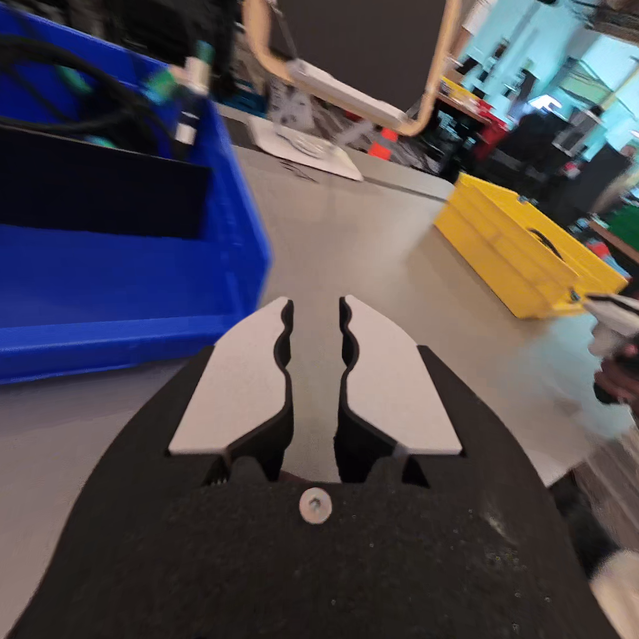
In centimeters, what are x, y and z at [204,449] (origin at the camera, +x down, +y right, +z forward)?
(3.0, -2.7, 6.2)

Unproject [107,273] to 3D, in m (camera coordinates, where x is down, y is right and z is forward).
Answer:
(-0.037, -0.171, 0.216)

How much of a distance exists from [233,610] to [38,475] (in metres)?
0.166

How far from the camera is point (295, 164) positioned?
0.498 m

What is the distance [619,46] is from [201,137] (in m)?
8.168

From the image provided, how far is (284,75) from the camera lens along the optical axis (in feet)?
1.259

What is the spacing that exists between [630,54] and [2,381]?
840.3 cm

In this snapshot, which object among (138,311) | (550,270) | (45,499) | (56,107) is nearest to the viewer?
(45,499)

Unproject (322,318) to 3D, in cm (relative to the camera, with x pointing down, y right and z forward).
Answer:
(-0.1, 0.3, 27.9)

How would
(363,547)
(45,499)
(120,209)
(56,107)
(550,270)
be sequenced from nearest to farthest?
(363,547) → (45,499) → (120,209) → (56,107) → (550,270)

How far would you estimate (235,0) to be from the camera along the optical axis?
125.3 centimetres

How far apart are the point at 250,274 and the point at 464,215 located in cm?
49.8

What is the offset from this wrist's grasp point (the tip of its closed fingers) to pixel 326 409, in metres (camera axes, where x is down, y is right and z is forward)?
(0.083, 0.007, 0.075)

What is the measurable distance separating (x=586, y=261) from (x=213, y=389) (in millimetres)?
710

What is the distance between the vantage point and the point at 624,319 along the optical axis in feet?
0.987

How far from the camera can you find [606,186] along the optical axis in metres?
1.805

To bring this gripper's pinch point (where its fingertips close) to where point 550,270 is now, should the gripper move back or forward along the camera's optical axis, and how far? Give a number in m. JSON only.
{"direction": "forward", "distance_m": 0.256}

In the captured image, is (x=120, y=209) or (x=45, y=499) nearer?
(x=45, y=499)

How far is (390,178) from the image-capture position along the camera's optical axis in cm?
66.7

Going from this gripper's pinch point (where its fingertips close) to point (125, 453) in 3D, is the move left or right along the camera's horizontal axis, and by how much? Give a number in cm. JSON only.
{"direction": "left", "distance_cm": 4.3}

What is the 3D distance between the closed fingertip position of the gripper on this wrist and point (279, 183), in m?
0.359

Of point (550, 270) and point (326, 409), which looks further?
point (550, 270)

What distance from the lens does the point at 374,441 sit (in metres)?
0.066

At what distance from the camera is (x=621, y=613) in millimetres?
243

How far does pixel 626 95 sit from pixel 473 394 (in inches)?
319.30

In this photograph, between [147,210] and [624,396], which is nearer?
[147,210]

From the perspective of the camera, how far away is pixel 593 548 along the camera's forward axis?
0.313 meters
